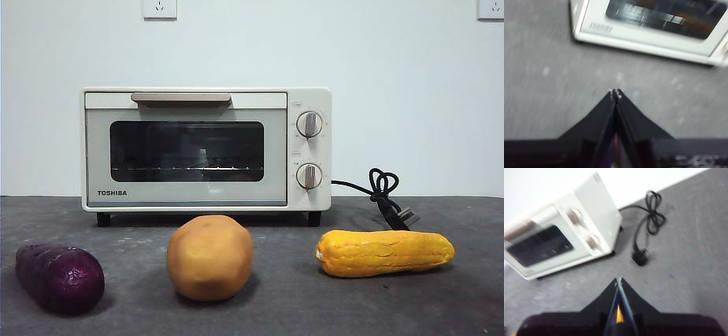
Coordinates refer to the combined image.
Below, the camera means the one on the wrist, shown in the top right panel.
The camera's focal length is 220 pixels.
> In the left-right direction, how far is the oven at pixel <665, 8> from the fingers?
8.7 centimetres to the right
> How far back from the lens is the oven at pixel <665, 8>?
38.8 centimetres
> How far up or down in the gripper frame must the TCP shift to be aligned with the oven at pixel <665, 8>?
0.7 centimetres up
